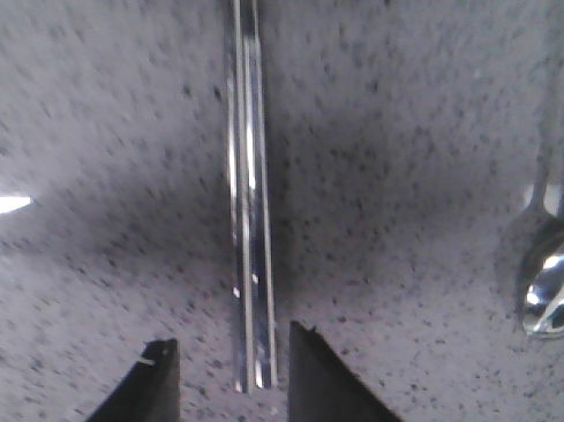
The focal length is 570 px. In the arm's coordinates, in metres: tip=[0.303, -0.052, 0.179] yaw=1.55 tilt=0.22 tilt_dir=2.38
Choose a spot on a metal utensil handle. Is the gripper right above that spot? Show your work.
Metal utensil handle: pixel (255, 348)
Where the gripper would land: (208, 285)
Error right in the picture ≈ 0.015 m
Error up in the picture ≈ -0.024 m
Picture right, in the arm's axes = (cos(yaw), sin(yaw)) = (cos(1.55), sin(1.55)) = (0.021, 1.000)
Picture up, in the arm's axes = (-sin(yaw), cos(yaw)) = (-1.000, 0.021)
Move = error right × picture right + error up × picture up = 0.015 × (0.021, 1.000) + (-0.024) × (-1.000, 0.021) = (0.024, 0.014) m
New position = tip + move = (0.303, -0.052) + (0.024, 0.014) = (0.327, -0.038) m
Distance to move = √(0.024² + 0.014²) = 0.028 m
Lined up (within 0.02 m)? 0.028 ≥ 0.02, so no
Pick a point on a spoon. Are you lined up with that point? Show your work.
Spoon: pixel (562, 296)
Where the gripper would land: (208, 285)
Error right in the picture ≈ 0.123 m
Error up in the picture ≈ -0.012 m
Picture right, in the arm's axes = (cos(yaw), sin(yaw)) = (cos(1.55), sin(1.55)) = (0.021, 1.000)
Picture up, in the arm's axes = (-sin(yaw), cos(yaw)) = (-1.000, 0.021)
Move = error right × picture right + error up × picture up = 0.123 × (0.021, 1.000) + (-0.012) × (-1.000, 0.021) = (0.015, 0.123) m
New position = tip + move = (0.303, -0.052) + (0.015, 0.123) = (0.318, 0.071) m
Distance to move = √(0.015² + 0.123²) = 0.124 m
Lined up (within 0.02 m)? 0.124 ≥ 0.02, so no
